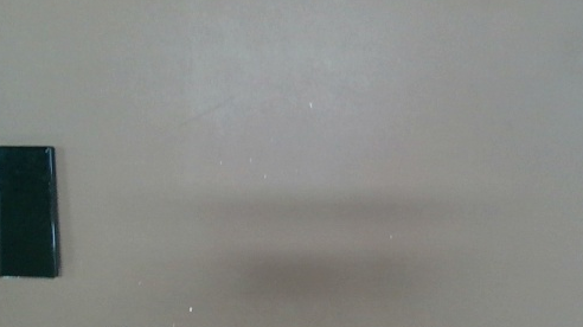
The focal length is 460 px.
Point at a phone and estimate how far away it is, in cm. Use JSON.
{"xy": [25, 211], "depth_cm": 53.3}
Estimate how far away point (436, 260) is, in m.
0.548
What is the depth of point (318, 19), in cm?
51.6
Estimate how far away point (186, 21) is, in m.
0.516
